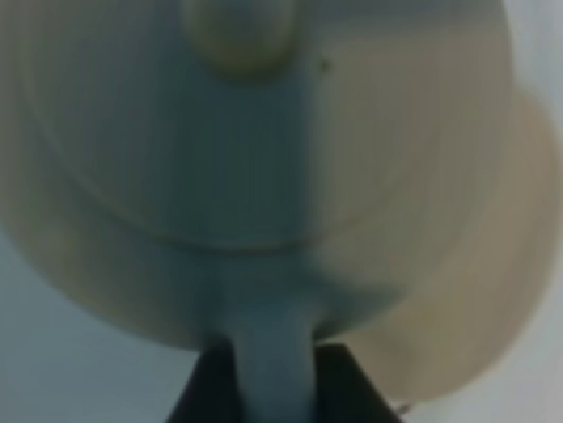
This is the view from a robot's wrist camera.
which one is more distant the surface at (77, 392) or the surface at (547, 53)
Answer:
The surface at (547, 53)
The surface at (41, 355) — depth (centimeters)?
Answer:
18.1 cm
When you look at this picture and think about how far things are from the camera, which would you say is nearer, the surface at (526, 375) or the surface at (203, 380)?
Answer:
The surface at (203, 380)
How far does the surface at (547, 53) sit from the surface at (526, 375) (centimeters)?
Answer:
12.2 cm
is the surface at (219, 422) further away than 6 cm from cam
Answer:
Yep
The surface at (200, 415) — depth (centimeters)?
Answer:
9.5 cm
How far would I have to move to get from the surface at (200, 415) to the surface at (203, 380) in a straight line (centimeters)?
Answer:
0.9 cm
